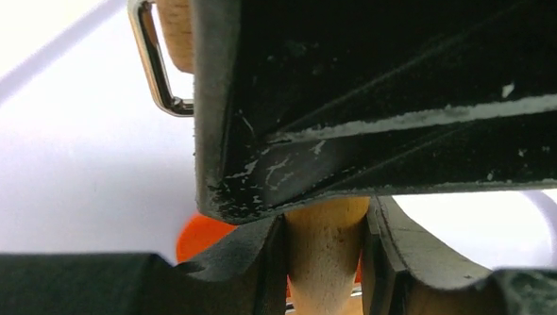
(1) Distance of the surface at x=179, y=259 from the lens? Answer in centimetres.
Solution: 20.6 cm
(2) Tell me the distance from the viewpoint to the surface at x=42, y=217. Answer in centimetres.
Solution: 21.1 cm
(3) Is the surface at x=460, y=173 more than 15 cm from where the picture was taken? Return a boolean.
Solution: false
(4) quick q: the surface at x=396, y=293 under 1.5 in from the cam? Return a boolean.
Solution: false
